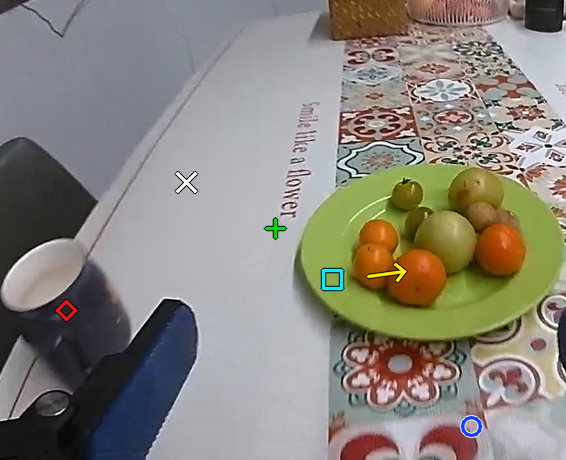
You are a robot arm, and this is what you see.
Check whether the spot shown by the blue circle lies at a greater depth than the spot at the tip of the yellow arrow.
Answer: no
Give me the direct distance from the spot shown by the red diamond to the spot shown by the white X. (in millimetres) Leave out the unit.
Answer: 280
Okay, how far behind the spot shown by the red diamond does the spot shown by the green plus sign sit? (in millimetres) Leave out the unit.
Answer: 153
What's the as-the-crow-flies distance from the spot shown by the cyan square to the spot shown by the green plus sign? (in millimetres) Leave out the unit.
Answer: 110
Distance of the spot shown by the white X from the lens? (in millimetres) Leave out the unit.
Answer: 569
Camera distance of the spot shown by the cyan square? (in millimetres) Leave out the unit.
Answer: 377
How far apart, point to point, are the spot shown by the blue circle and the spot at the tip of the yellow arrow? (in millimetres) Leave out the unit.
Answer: 120
